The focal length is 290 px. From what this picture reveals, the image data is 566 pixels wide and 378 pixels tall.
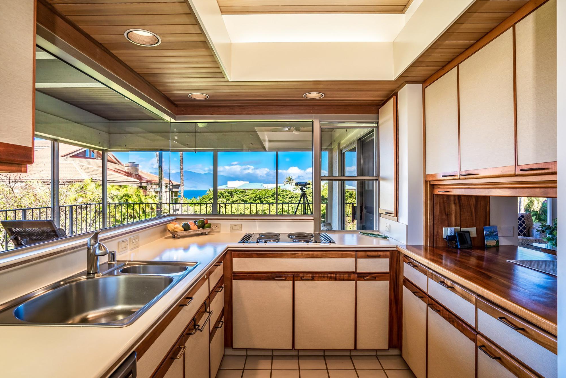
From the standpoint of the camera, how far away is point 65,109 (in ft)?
7.46

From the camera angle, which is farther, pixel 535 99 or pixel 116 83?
pixel 116 83

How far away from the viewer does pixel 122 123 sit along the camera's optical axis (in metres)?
2.73

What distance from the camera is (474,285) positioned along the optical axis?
1.39 m

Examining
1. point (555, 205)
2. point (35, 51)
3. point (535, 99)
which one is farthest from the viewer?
point (555, 205)

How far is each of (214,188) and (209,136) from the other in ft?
1.89

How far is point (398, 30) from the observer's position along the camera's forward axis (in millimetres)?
2137

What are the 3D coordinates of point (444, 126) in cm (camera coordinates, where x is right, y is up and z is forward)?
(111, 43, 200)

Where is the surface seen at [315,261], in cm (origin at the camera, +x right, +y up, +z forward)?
(26, -58, 233)

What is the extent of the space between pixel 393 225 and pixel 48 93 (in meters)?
2.85

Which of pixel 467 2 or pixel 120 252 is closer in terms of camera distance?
pixel 467 2

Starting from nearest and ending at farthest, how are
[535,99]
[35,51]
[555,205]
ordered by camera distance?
1. [35,51]
2. [535,99]
3. [555,205]

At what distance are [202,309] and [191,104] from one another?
1.99 metres

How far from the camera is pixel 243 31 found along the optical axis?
215 centimetres

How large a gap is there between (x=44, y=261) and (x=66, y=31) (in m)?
1.13

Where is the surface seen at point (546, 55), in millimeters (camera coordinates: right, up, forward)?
(1109, 561, 1229)

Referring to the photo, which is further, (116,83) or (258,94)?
(258,94)

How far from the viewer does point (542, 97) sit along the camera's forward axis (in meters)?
1.24

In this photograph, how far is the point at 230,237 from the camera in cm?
267

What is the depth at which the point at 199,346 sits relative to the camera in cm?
158

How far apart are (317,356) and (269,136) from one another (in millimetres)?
2116

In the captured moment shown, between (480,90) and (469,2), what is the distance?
0.51 metres

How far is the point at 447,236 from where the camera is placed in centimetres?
222
